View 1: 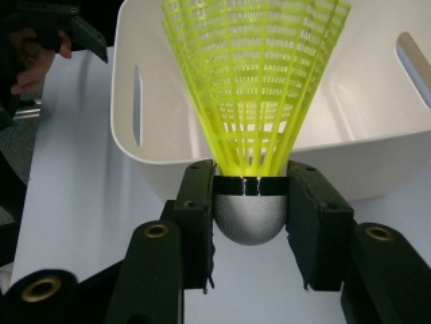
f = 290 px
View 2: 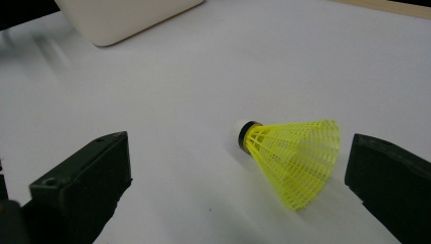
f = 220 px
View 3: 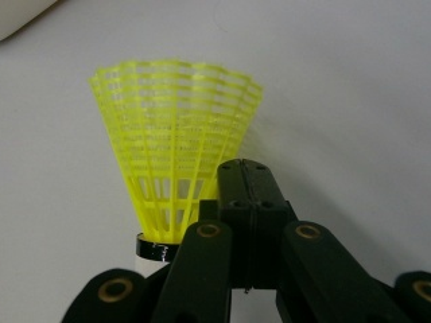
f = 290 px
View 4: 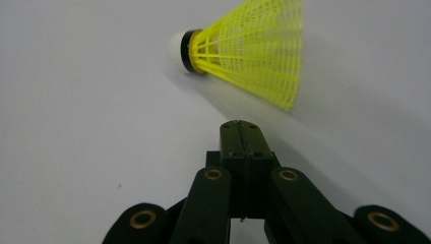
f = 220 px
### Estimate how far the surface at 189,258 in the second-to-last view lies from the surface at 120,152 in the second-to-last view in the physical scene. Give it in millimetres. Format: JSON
{"answer_mm": 48}

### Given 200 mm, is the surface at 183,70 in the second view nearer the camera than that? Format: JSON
{"answer": false}

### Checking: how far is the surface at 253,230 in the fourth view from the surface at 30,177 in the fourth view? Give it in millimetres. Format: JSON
{"answer_mm": 140}

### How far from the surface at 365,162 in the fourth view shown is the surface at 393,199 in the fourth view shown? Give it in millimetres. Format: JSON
{"answer_mm": 19}

